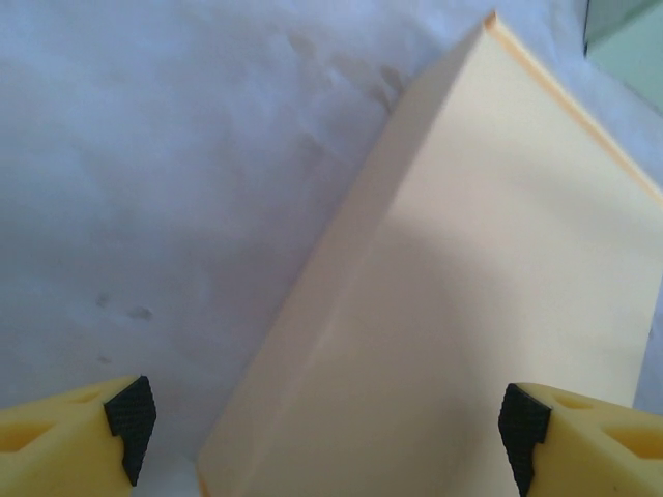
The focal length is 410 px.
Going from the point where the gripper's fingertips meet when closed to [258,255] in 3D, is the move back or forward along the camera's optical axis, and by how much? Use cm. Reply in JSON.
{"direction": "forward", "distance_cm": 3.0}

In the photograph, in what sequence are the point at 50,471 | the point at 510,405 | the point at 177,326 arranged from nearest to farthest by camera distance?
the point at 50,471 < the point at 510,405 < the point at 177,326

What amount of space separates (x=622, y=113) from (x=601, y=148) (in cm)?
11.6

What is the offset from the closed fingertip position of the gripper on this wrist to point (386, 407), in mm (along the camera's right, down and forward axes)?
(14, 2, 2)

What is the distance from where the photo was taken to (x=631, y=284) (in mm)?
138

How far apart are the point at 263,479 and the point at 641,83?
27.2 cm

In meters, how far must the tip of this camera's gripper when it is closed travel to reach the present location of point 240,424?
0.02

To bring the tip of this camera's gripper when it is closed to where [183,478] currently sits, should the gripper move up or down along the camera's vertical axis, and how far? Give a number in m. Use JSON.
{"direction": "down", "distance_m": 0.026}

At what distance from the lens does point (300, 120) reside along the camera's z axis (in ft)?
0.45

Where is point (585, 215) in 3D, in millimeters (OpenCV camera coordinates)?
(85, -12, 131)

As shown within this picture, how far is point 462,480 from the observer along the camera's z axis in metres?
0.10

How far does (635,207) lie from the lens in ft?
0.47

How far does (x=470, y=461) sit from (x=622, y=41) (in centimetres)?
21.7

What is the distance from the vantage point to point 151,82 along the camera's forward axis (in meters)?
0.12

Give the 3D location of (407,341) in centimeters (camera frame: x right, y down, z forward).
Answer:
(2.0, 2.2, 9.9)

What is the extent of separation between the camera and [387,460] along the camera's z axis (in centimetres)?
9.4

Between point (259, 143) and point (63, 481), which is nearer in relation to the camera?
point (63, 481)

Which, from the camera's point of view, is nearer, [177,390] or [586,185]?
[177,390]

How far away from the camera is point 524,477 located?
85 millimetres

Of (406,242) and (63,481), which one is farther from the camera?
(406,242)

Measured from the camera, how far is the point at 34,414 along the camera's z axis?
7.2cm

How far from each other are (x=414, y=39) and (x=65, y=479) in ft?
0.57

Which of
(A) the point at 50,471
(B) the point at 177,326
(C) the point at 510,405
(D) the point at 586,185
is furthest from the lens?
(D) the point at 586,185

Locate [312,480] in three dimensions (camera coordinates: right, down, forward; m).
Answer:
(-0.003, 0.049, 0.087)

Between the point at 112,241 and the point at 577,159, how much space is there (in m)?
0.14

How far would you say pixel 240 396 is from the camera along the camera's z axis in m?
0.11

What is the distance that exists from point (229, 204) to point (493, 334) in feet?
0.28
